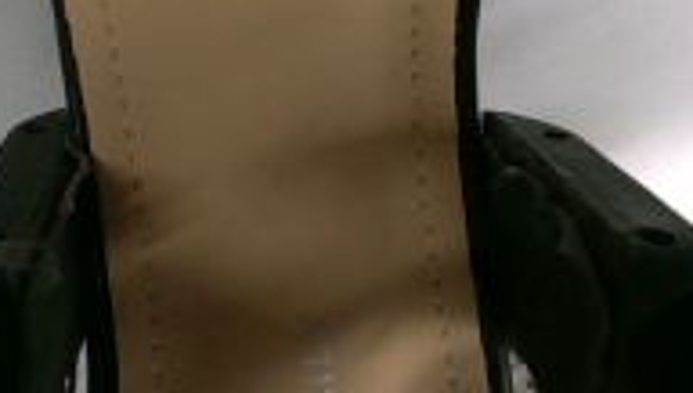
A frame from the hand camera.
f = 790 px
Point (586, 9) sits 133 mm from the camera.
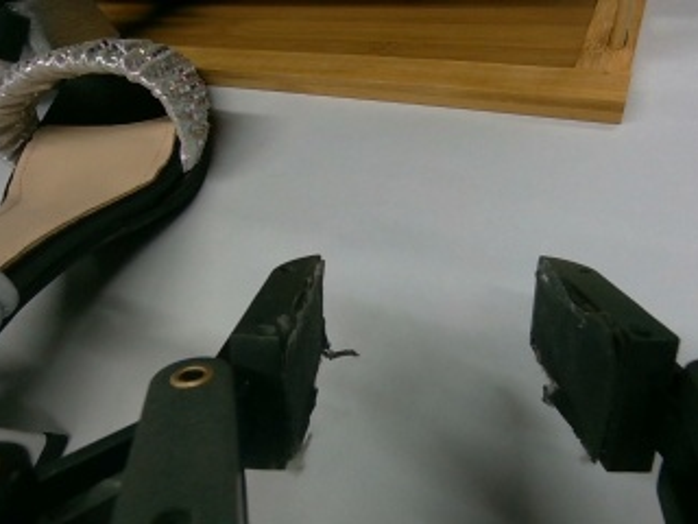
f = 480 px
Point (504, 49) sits 205 mm from the camera.
